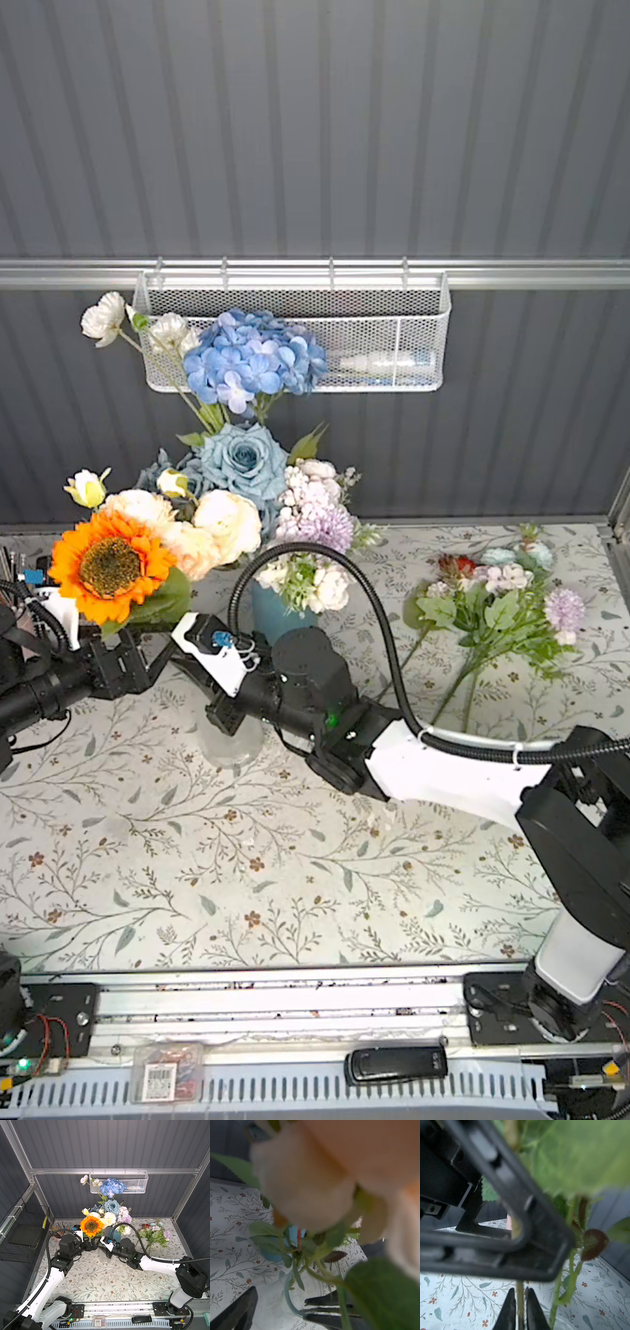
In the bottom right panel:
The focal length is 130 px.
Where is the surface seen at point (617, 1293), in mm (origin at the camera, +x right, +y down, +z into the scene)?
(278, 194, 395)

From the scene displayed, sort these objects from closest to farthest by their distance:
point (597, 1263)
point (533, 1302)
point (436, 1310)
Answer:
1. point (533, 1302)
2. point (436, 1310)
3. point (597, 1263)

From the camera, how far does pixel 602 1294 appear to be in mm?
384

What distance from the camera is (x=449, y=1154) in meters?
0.086

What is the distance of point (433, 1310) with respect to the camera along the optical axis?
27.8 centimetres

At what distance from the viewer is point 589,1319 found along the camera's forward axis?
323 mm

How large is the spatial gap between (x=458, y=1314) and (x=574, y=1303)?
0.287m

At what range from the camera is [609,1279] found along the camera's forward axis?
0.431m

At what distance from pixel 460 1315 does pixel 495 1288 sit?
0.300 ft

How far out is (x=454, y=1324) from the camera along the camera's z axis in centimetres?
26.7

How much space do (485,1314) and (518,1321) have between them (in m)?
0.268

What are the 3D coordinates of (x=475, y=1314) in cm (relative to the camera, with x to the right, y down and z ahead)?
(-11.2, 18.9, 28.8)

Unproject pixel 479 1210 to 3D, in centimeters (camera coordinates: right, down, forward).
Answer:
(-5.0, -1.5, 13.7)

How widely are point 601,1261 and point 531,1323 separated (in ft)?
1.712

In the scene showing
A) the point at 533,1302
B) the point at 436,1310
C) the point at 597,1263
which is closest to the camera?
the point at 533,1302

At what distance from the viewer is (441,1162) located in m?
0.087

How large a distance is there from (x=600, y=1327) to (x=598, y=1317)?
0.068 feet

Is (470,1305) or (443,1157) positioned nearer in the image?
(443,1157)

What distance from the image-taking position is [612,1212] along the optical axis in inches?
18.90

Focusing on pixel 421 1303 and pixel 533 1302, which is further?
pixel 421 1303

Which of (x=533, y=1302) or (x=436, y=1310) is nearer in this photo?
(x=533, y=1302)

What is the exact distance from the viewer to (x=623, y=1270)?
1.578ft
